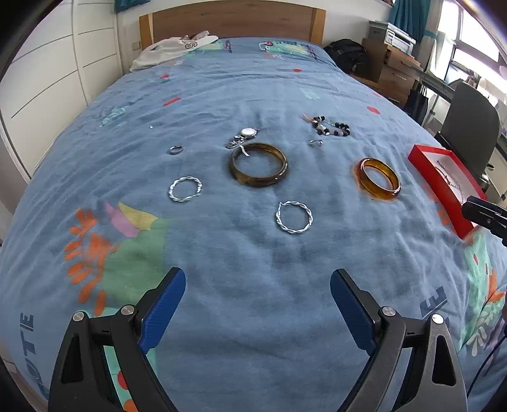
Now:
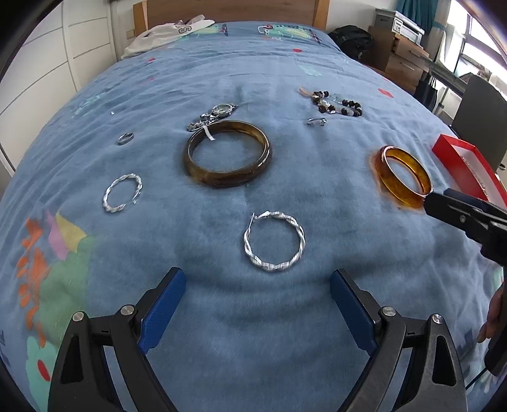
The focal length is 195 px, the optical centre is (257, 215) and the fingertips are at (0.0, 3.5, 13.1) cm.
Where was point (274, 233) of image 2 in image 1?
[294, 213]
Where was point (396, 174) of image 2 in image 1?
[370, 178]
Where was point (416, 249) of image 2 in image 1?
[384, 224]
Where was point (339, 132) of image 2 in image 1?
[331, 150]
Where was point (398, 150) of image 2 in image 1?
[375, 161]
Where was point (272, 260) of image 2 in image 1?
[293, 228]
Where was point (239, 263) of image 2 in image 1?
[275, 229]
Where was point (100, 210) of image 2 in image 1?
[167, 201]
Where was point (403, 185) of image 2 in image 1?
[375, 185]
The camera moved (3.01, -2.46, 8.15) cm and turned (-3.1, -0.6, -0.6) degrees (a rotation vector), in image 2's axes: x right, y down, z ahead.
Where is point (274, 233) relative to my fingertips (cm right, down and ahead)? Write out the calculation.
Same point in image 1: (294, 213)
Lens distortion: small
Corrected for the turn = (294, 213) rotated by (3.1, 0.6, 0.6) degrees = (296, 203)
Disparity in y = 203 - 233 = -30 px
Pixels from centre = 203 - 215 = -12 px
Depth = (focal length * move down - pixels from centre * move ahead) / disparity = (195 * (-2.46) - (-12) * 8.15) / (-30) = (-479.7 - (-97.8)) / (-30) = -381.9 / (-30) = 12.7 cm
Right of the camera = (x - centre x) * depth / focal length = (274 - 257) * 12.7 / 195 = 1.1 cm
Down from the camera = (y - centre y) * depth / focal length = (233 - 215) * 12.7 / 195 = 1.2 cm
Offset = (right, down, depth) - fingertips = (1.1, 1.2, 12.7) - (0.0, 3.5, 13.1) = (1.1, -2.3, -0.4) cm
Between the fingers? no
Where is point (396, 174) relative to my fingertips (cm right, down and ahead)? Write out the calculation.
Same point in image 1: (370, 178)
Lens distortion: too large to triangulate
Estimated depth ≈ 14.9 cm
Right of the camera ≈ 13.3 cm
Down from the camera ≈ -4.0 cm
Offset = (right, down, depth) - fingertips = (13.3, -4.0, 14.9) - (0.0, 3.5, 13.1) = (13.3, -7.5, 1.8) cm
Between the fingers? no
